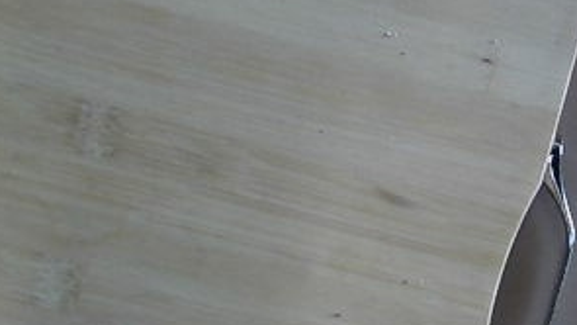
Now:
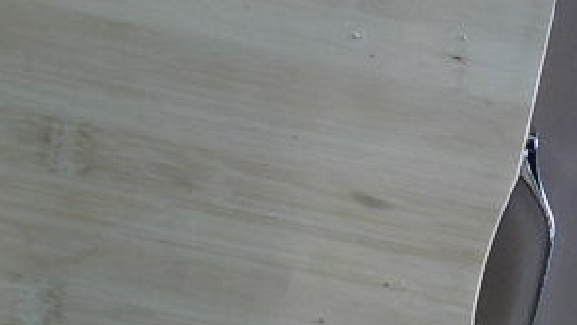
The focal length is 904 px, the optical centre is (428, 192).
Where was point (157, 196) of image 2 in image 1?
[181, 183]
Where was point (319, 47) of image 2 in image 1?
[351, 43]
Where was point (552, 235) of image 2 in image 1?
[571, 242]
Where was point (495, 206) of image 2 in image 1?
[517, 211]
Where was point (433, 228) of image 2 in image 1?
[454, 228]
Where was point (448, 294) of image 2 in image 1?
[465, 296]
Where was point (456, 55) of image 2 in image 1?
[486, 58]
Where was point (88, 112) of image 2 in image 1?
[118, 96]
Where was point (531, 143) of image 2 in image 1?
[555, 150]
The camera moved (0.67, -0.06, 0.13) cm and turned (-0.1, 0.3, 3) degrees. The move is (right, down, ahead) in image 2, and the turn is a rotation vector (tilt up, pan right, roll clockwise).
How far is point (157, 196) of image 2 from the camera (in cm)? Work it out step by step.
In image 1: (181, 183)
Lens distortion: small
Corrected for the turn = (181, 183) rotated by (0.1, -0.3, -3) degrees = (176, 194)
Parallax in x = 176 - 157 = 19 px
Pixels from centre = 176 - 428 = -252 px
Depth = (focal length * move right - pixels from centre * move ahead) / parallax = (904 * 0.67 - (-252) * 0.13) / 19 = (605.68 - (-32.76)) / 19 = 638.44 / 19 = 33.6 cm
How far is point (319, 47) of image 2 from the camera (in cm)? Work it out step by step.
In image 1: (351, 43)
Lens distortion: small
Corrected for the turn = (351, 43) rotated by (0.1, -0.3, -3) degrees = (338, 46)
Parallax in x = 338 - 319 = 19 px
Pixels from centre = 338 - 428 = -90 px
Depth = (focal length * move right - pixels from centre * move ahead) / parallax = (904 * 0.67 - (-90) * 0.13) / 19 = (605.68 - (-11.7)) / 19 = 617.38 / 19 = 32.5 cm
